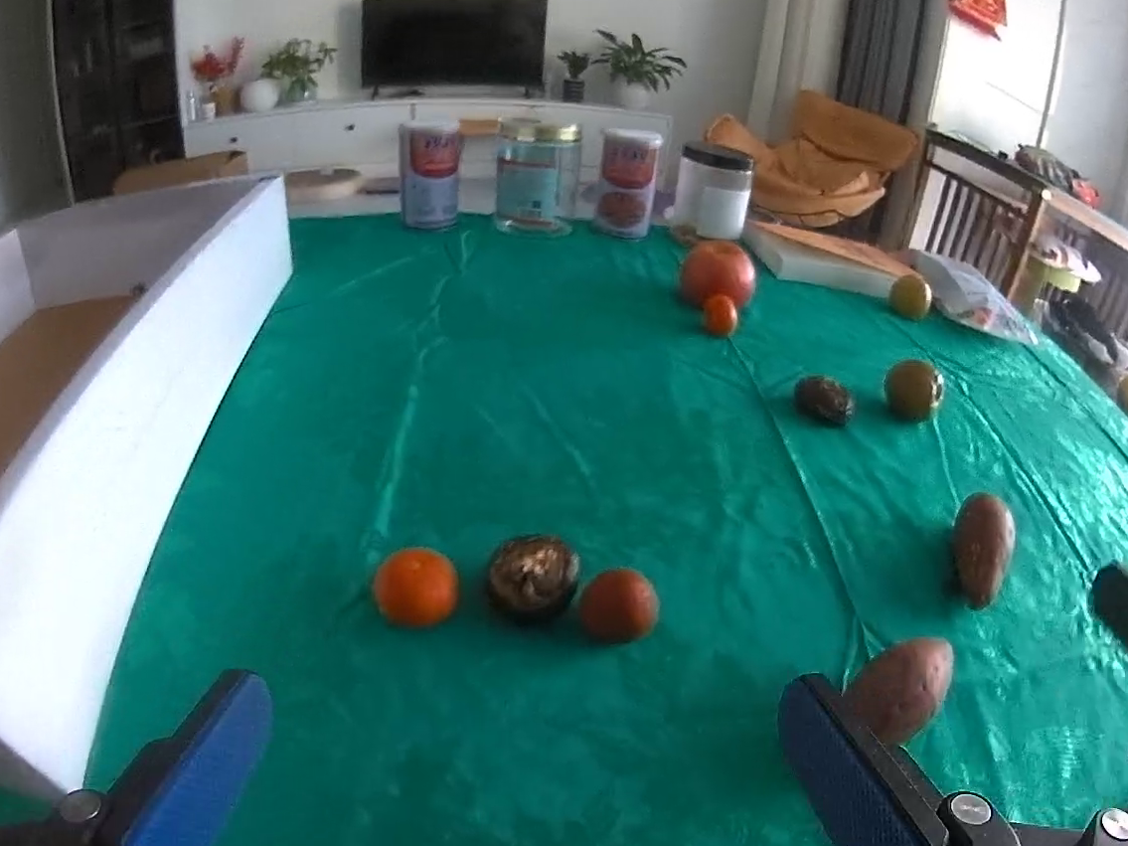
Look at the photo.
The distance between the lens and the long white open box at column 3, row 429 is 330 millimeters.
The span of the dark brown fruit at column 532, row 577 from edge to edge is 38 millimeters.
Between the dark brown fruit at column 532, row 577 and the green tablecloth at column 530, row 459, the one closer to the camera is the dark brown fruit.
